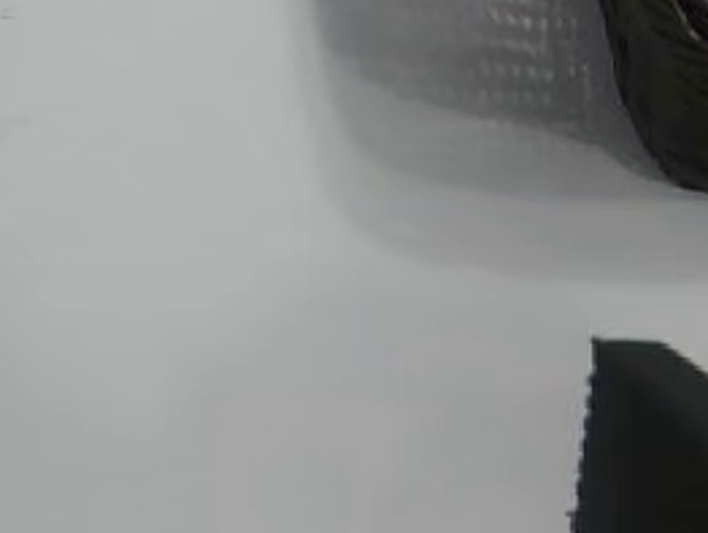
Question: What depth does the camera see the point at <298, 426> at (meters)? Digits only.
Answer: 0.382

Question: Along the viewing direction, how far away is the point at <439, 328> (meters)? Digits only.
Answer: 0.404

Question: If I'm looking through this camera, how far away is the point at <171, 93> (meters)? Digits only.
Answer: 0.436

